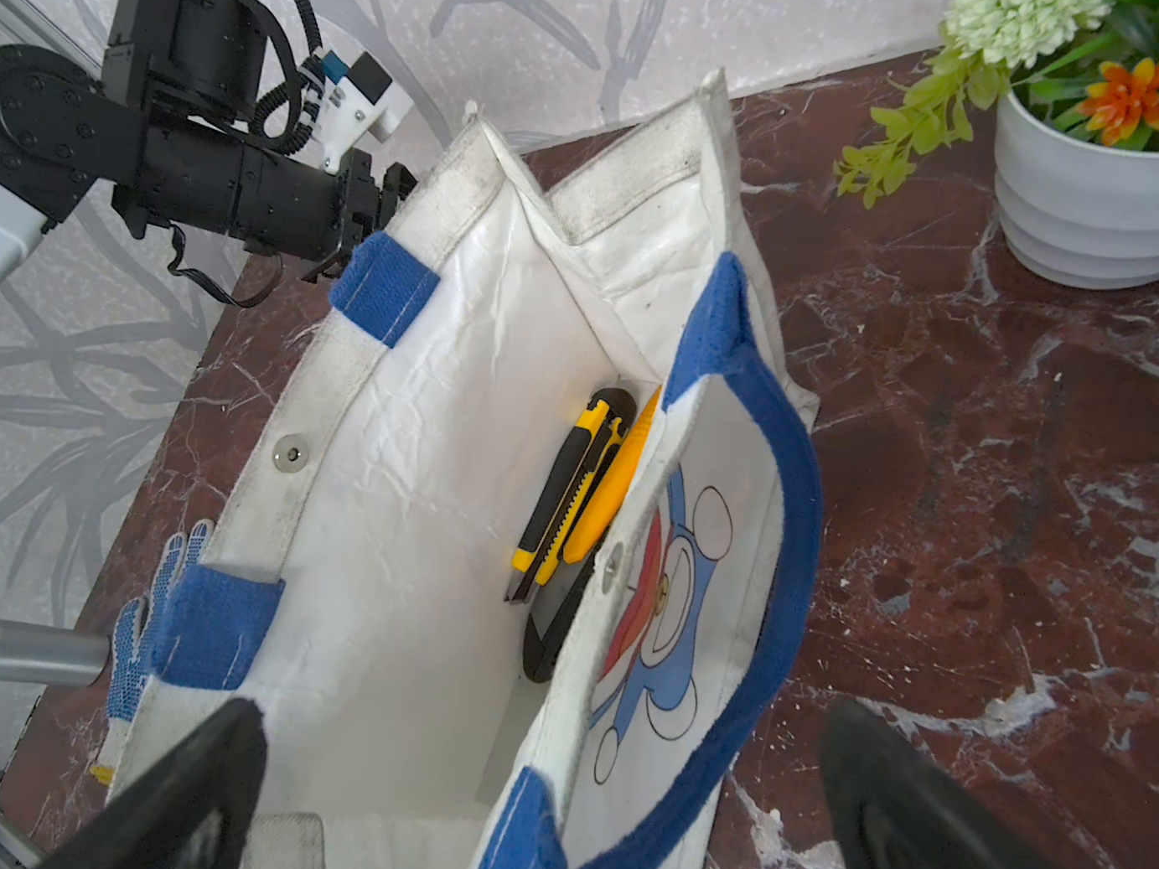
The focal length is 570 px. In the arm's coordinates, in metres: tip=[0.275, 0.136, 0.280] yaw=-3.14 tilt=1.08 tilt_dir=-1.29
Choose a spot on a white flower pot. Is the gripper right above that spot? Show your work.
White flower pot: pixel (1111, 218)
Where the gripper would land: (742, 754)
Error right in the image ≈ 0.207 m
Error up in the image ≈ 0.208 m
Image right, in the arm's axes = (cos(yaw), sin(yaw)) = (cos(-3.14), sin(-3.14)) = (-1.000, -0.002)
Image up, in the arm's axes = (-sin(yaw), cos(yaw)) = (0.002, -1.000)
Move = error right · image right + error up · image up = 0.207 · (-1.000, -0.002) + 0.208 · (0.002, -1.000) = (-0.207, -0.208) m
Goal = tip + move = (0.275, 0.136) + (-0.207, -0.208) = (0.068, -0.072) m
Distance to move = √((-0.207)² + (-0.208)²) = 0.293 m
Lined up (within 0.02 m)? 0.293 ≥ 0.02, so no
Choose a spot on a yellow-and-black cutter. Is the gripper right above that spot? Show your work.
Yellow-and-black cutter: pixel (597, 434)
Where the gripper would land: (742, 754)
Error right in the image ≈ -0.074 m
Error up in the image ≈ 0.181 m
Image right, in the arm's axes = (cos(yaw), sin(yaw)) = (cos(-3.14), sin(-3.14)) = (-1.000, -0.002)
Image up, in the arm's axes = (-sin(yaw), cos(yaw)) = (0.002, -1.000)
Move = error right · image right + error up · image up = -0.074 · (-1.000, -0.002) + 0.181 · (0.002, -1.000) = (0.074, -0.181) m
Goal = tip + move = (0.275, 0.136) + (0.074, -0.181) = (0.349, -0.045) m
Distance to move = √(0.074² + (-0.181)²) = 0.196 m
Lined up (within 0.02 m)? 0.196 ≥ 0.02, so no
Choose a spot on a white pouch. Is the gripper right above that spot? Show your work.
White pouch: pixel (424, 424)
Where the gripper would land: (742, 754)
Error right in the image ≈ -0.117 m
Error up in the image ≈ 0.132 m
Image right, in the arm's axes = (cos(yaw), sin(yaw)) = (cos(-3.14), sin(-3.14)) = (-1.000, -0.002)
Image up, in the arm's axes = (-sin(yaw), cos(yaw)) = (0.002, -1.000)
Move = error right · image right + error up · image up = -0.117 · (-1.000, -0.002) + 0.132 · (0.002, -1.000) = (0.117, -0.132) m
Goal = tip + move = (0.275, 0.136) + (0.117, -0.132) = (0.392, 0.004) m
Distance to move = √(0.117² + (-0.132)²) = 0.176 m
Lined up (within 0.02 m)? 0.176 ≥ 0.02, so no
